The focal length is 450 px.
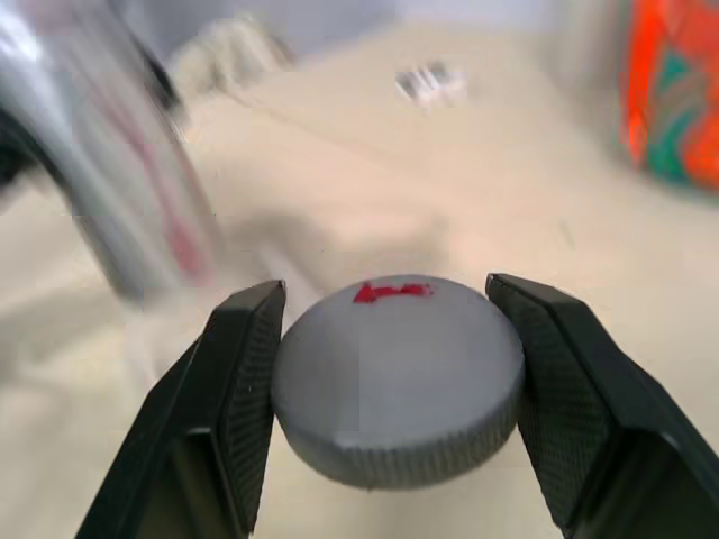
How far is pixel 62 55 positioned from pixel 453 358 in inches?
5.29

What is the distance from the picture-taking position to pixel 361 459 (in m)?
0.065

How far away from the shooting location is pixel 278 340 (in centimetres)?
9.0

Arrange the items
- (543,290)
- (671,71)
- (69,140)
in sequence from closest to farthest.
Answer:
(543,290), (69,140), (671,71)

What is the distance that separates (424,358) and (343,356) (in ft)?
0.048

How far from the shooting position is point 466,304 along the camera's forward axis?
89mm

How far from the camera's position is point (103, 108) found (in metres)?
0.131

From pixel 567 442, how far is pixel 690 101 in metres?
0.289

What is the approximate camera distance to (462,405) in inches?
2.68

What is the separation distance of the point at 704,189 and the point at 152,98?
0.335 meters

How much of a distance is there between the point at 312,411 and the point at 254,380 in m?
0.011

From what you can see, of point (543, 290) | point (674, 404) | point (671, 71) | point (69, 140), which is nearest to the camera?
point (674, 404)

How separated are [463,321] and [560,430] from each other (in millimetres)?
25

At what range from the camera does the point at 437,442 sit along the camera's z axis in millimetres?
64

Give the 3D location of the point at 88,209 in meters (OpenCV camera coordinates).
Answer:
(-0.084, -0.018, 0.141)

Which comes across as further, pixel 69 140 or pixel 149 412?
pixel 69 140

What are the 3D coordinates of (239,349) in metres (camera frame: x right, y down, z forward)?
(-0.017, 0.013, 0.068)

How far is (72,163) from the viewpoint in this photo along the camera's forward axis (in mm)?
131

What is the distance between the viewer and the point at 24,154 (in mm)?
137

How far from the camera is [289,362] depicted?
8.3cm

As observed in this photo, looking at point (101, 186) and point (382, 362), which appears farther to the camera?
point (101, 186)

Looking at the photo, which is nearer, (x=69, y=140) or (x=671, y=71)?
(x=69, y=140)

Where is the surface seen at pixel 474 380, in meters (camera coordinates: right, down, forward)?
(0.020, 0.019, 0.072)
